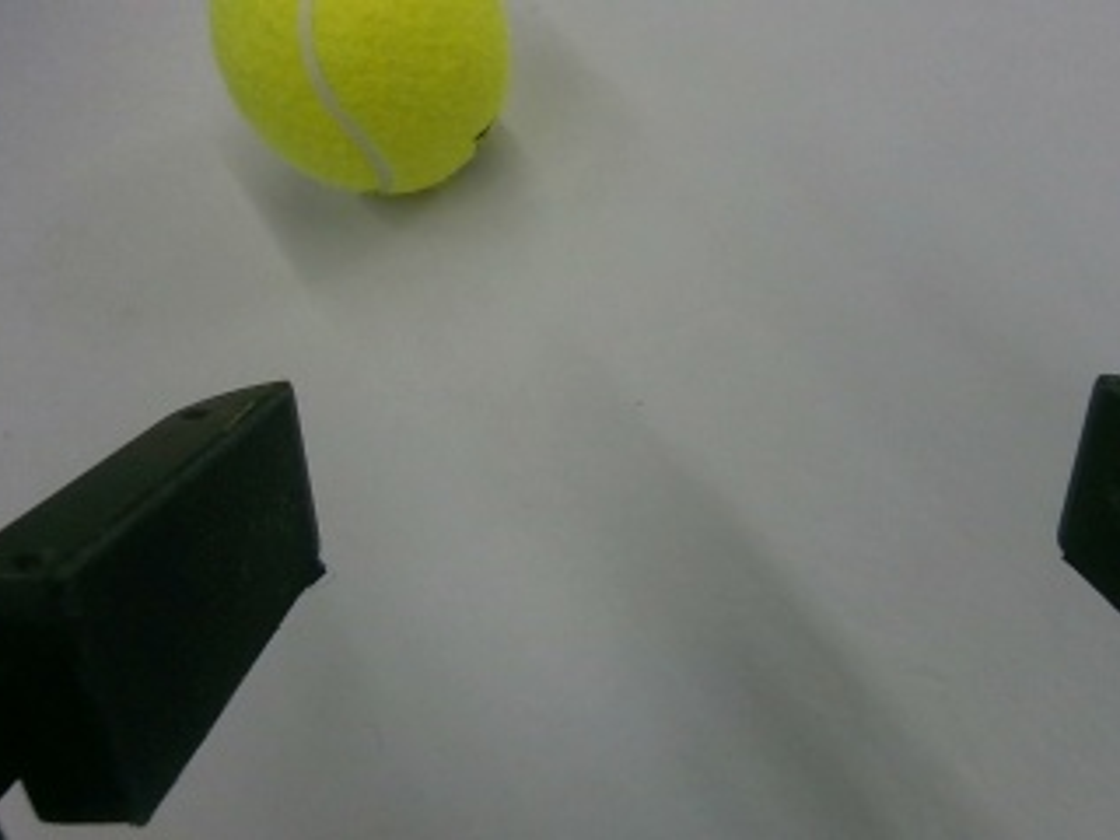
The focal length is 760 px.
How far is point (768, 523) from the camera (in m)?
0.164
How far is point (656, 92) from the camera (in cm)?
21.7
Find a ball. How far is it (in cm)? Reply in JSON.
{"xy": [365, 85], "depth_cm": 15.6}
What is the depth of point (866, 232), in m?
0.195
